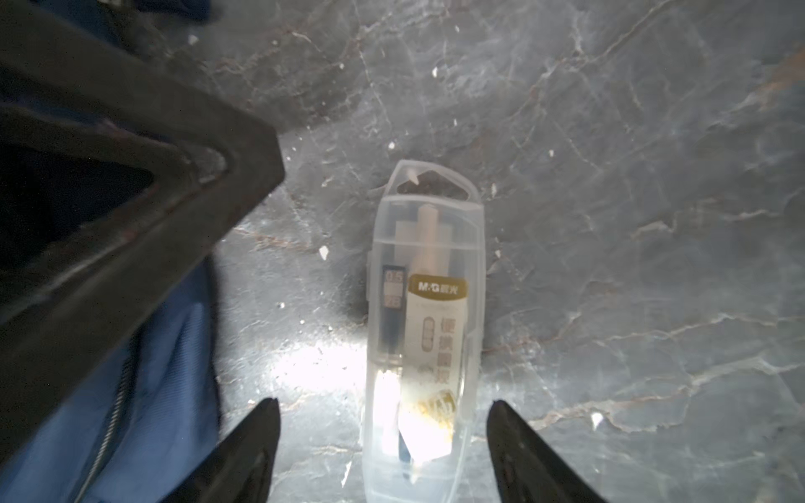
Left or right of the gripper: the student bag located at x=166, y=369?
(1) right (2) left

2

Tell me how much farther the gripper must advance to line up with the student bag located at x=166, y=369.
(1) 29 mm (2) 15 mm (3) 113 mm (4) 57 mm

1

